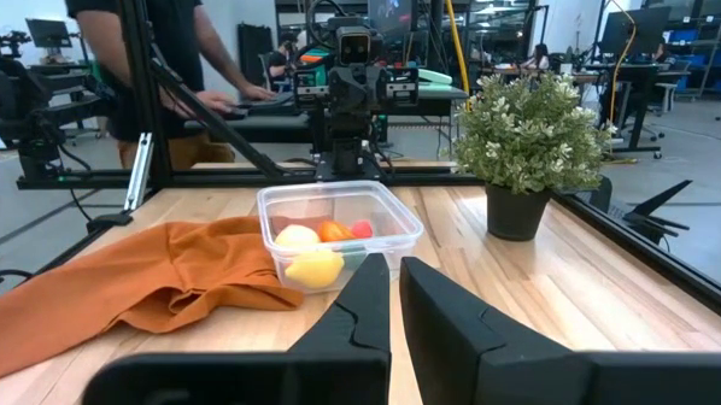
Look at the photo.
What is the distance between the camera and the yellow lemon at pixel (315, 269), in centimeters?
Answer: 39.0
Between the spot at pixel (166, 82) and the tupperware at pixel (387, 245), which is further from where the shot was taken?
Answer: spot at pixel (166, 82)
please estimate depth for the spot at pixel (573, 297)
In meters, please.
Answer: 0.420
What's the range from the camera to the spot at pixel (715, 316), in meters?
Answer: 0.395
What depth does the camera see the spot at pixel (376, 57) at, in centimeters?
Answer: 58.8
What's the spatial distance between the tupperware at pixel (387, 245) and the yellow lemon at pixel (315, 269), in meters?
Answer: 0.076
